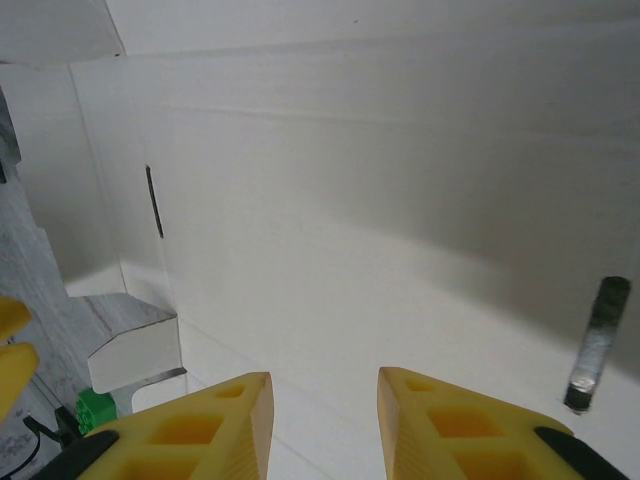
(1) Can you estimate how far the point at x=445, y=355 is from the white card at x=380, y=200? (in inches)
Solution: about 2 inches
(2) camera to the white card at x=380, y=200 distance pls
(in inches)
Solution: about 5 inches
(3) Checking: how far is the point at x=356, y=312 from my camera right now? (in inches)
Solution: about 6 inches
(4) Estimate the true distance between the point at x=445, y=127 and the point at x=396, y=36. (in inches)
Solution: about 1 inch
